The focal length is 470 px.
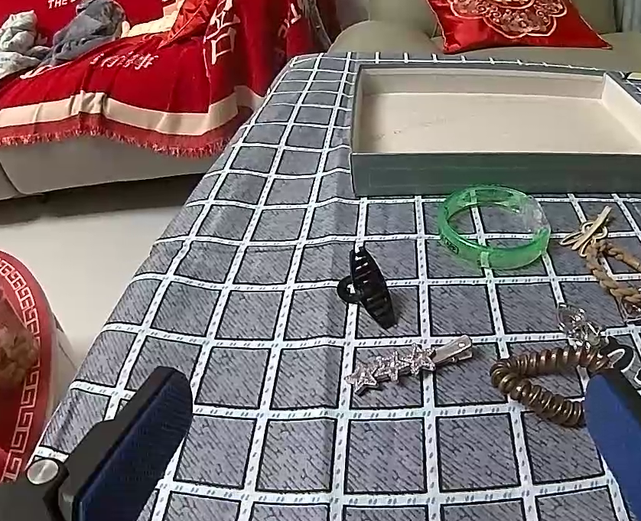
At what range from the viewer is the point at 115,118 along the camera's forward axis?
109.1cm

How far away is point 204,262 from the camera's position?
305mm

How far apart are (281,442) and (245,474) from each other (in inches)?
0.89

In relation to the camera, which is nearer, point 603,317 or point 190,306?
point 603,317

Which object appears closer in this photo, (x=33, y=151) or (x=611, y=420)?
(x=611, y=420)

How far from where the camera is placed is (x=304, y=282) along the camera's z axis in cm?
28.5

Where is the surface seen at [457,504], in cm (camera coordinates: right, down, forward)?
(5.3, 10.1, 16.9)

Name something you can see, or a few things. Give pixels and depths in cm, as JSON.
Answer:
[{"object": "shiny metal star clip", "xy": [409, 361], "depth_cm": 22.7}]

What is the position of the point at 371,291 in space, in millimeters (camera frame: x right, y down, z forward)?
(27, 16, 250)

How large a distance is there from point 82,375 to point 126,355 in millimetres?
29

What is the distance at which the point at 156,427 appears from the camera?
0.307ft

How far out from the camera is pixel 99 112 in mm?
1077

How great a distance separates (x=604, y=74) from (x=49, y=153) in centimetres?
134.2

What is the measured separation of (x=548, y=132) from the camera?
395 millimetres

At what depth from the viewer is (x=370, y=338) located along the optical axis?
0.805 feet

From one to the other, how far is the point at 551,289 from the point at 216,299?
0.200 meters

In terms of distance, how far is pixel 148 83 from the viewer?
1.062m

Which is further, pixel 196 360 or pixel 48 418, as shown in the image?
pixel 48 418
